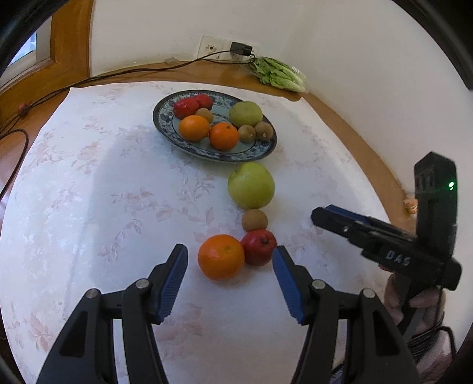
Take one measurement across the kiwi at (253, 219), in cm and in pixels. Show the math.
True size ≈ 2.4 cm
Edge pixels: (241, 222), (267, 217)
Size in pixels = sqrt((267 - 241)^2 + (222 - 217)^2) = 26 px
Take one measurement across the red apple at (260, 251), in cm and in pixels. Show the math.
True size ≈ 3.1 cm
Edge pixels: (255, 229), (264, 265)
Size in pixels = sqrt((264 - 255)^2 + (265 - 229)^2) = 37 px
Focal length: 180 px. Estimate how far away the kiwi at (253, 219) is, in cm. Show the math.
Depth = focal length * true size / size in pixels = 180 * 2.4 / 26 = 16.6 cm
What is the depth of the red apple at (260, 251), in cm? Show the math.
Depth = focal length * true size / size in pixels = 180 * 3.1 / 37 = 15.1 cm
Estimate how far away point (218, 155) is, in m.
0.206
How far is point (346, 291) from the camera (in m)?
0.166
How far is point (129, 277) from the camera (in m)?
0.119
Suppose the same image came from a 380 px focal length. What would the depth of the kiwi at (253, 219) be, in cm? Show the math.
Depth = focal length * true size / size in pixels = 380 * 2.4 / 26 = 35.1 cm
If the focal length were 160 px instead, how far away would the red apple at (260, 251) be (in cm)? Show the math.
Depth = focal length * true size / size in pixels = 160 * 3.1 / 37 = 13.4 cm
